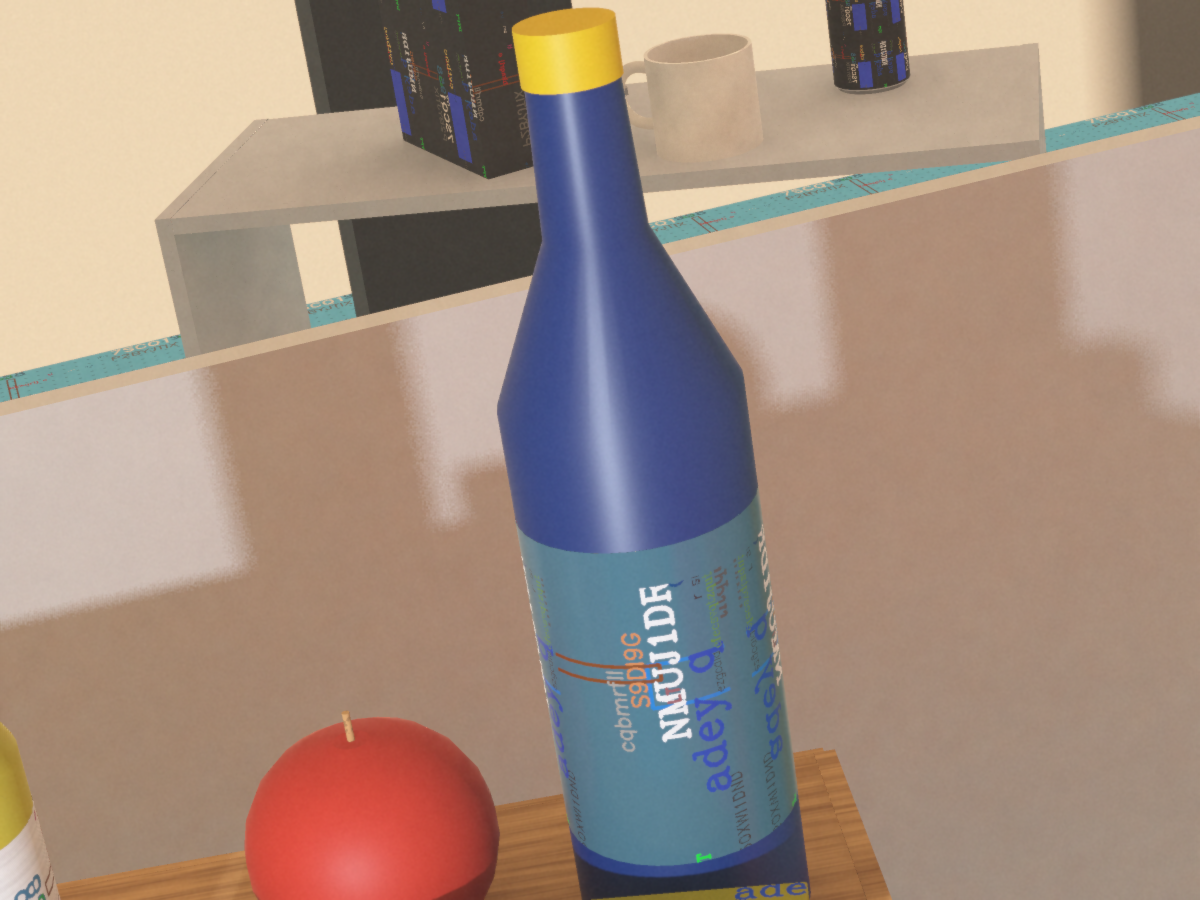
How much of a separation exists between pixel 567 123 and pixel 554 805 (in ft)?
0.959

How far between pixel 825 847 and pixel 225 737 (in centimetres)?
55.1

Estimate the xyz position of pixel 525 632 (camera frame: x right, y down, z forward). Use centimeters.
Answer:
(-4.1, 10.1, 133.3)

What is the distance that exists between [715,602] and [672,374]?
7.3 centimetres

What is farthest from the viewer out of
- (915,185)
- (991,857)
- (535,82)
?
(991,857)

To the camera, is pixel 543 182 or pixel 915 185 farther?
pixel 915 185

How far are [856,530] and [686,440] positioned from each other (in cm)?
68.2

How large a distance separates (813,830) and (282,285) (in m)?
1.536

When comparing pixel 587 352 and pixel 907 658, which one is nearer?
pixel 587 352

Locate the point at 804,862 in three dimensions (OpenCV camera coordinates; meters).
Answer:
(0.067, 0.135, 0.791)

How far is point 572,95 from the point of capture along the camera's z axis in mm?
683

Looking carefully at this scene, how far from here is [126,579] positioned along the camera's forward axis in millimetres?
1253

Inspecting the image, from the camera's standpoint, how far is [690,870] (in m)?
0.758

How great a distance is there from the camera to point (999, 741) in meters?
1.454

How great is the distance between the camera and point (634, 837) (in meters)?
0.756

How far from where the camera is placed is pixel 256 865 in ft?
2.548

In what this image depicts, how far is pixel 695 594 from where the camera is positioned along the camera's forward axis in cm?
72.2

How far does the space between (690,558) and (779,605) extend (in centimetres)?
66.5

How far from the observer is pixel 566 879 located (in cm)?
83.1

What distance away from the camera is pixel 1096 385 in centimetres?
138.8

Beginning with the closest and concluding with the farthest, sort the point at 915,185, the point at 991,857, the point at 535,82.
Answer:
the point at 535,82
the point at 915,185
the point at 991,857

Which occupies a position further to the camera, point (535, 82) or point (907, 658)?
point (907, 658)

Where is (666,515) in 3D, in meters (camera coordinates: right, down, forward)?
(0.020, 0.019, 0.710)
